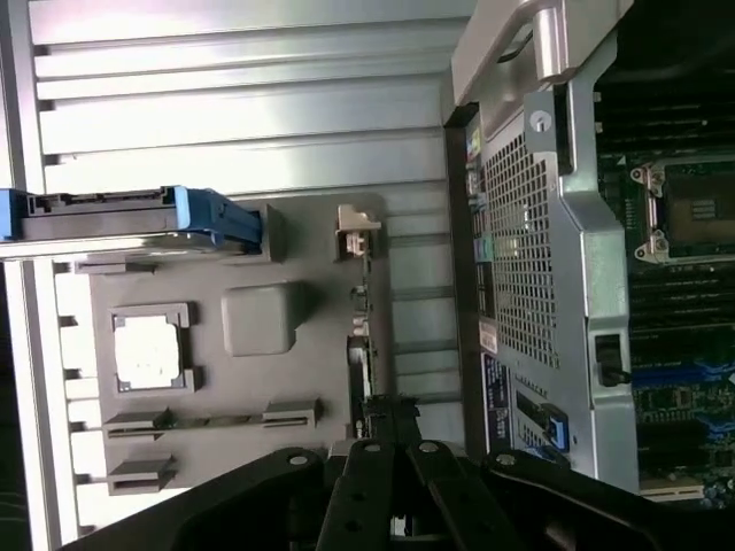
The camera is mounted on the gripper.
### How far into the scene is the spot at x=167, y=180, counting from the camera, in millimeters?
332

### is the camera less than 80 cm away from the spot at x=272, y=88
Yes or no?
yes

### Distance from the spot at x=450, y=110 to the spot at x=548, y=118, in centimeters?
12.6

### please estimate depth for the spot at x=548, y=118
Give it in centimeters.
18.1

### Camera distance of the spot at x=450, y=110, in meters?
0.297

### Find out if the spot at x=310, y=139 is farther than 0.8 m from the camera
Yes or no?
no

